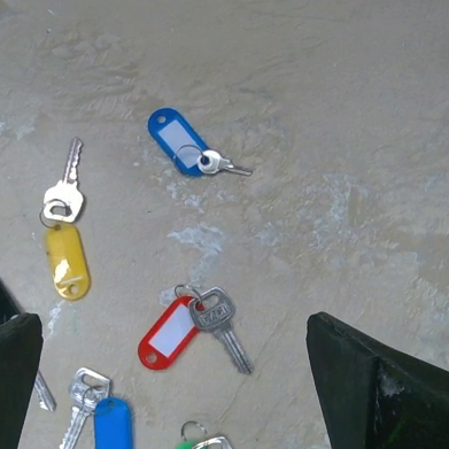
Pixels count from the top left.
If this photo were mirrored horizontally, which would appear on the right, the yellow-tag key at pixel (62, 245) or the red-tagged key at pixel (172, 332)? -> The yellow-tag key.
Using column numbers that increase to the right, is the column of the yellow-tag key at pixel (62, 245) the smaller number compared with the red-tagged key at pixel (172, 332)? -> Yes.
Would the blue-tag key at pixel (114, 420) be cut away before the middle if you cropped the photo bit by bit from its right side? -> No.
If a banner gradually covered the image from the top down, which of the blue-tag key at pixel (114, 420) or the red-tagged key at pixel (172, 332) would be hidden first? -> The red-tagged key.
